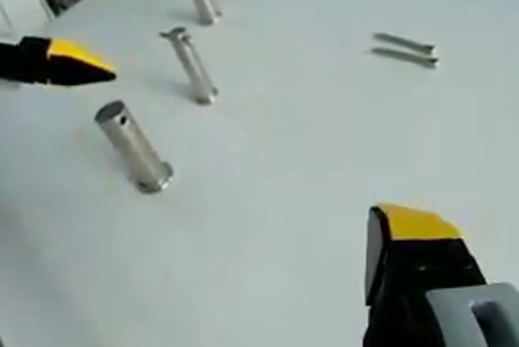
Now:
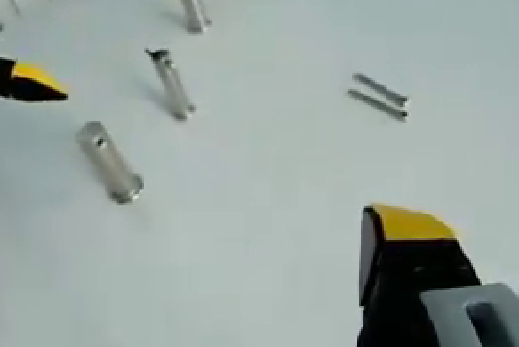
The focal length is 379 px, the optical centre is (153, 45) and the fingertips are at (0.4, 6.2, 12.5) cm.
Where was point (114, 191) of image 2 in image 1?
[141, 181]
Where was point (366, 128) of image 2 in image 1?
[393, 83]
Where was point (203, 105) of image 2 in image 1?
[225, 90]
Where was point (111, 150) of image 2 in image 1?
[137, 134]
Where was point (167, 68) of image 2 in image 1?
[186, 46]
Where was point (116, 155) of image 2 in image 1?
[142, 135]
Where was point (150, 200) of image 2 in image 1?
[179, 188]
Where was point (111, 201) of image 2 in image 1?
[138, 192]
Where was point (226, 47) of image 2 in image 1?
[241, 31]
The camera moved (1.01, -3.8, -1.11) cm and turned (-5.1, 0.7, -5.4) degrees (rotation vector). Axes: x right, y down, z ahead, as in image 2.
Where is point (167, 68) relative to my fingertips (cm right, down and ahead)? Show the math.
Match in image 1: (186, 46)
Lens distortion: small
Without the rotation = (186, 46) rotated by (5.1, -0.7, 5.4) degrees = (183, 15)
Disparity in y = 15 - 68 = -53 px
Pixels from centre = 15 - 45 = -30 px
Depth = (focal length * move down - pixels from centre * move ahead) / disparity = (379 * (-3.8) - (-30) * (-1.11)) / (-53) = (-1440.2 - 33.3) / (-53) = -1473.5 / (-53) = 27.8 cm
Right of the camera = (x - centre x) * depth / focal length = (167 - 153) * 27.8 / 379 = 1.0 cm
Down from the camera = (y - centre y) * depth / focal length = (68 - 45) * 27.8 / 379 = 1.7 cm
From the fingertips = (right, down, depth) - fingertips = (1.0, 1.7, 27.8) - (0.4, 6.2, 12.5) = (0.6, -4.5, 15.3) cm
Between the fingers? no
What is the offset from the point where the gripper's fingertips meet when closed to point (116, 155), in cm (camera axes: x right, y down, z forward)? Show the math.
Match in image 1: (142, 135)
Lens distortion: small
Without the rotation = (142, 135) rotated by (5.1, -0.7, 5.4) degrees = (131, 98)
Disparity in y = 98 - 155 = -57 px
Pixels from centre = 98 - 45 = 53 px
Depth = (focal length * move down - pixels from centre * move ahead) / disparity = (379 * (-3.8) - 53 * (-1.11)) / (-57) = (-1440.2 - (-58.83)) / (-57) = -1381.37 / (-57) = 24.2 cm
Right of the camera ~ -2.4 cm
Down from the camera ~ 7.2 cm
From the fingertips = (right, down, depth) - fingertips = (-2.4, 7.2, 24.2) - (0.4, 6.2, 12.5) = (-2.8, 1.0, 11.7) cm
Between the fingers? no
